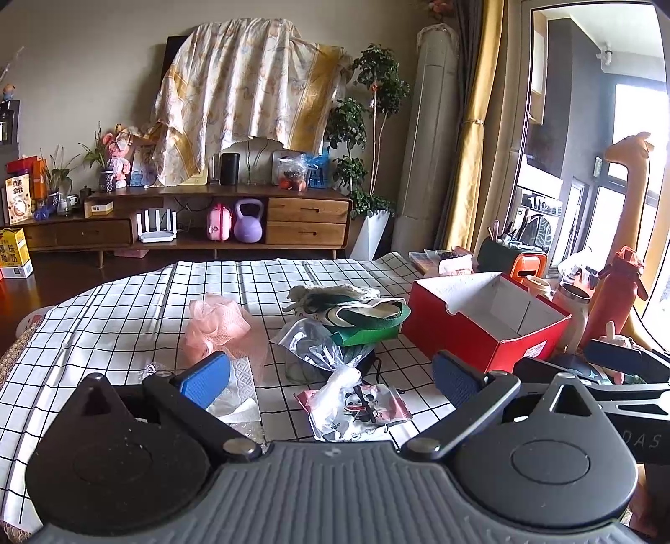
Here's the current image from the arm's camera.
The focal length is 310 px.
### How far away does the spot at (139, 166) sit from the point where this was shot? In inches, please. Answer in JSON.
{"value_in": 63.6}

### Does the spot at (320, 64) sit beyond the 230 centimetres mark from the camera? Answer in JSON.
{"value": false}

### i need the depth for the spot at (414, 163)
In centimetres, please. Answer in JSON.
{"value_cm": 185.6}

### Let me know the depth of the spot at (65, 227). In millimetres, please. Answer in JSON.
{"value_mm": 1343}

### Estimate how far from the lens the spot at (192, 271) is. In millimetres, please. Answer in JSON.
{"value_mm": 675}

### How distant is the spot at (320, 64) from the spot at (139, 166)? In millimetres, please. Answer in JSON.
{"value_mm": 1309}

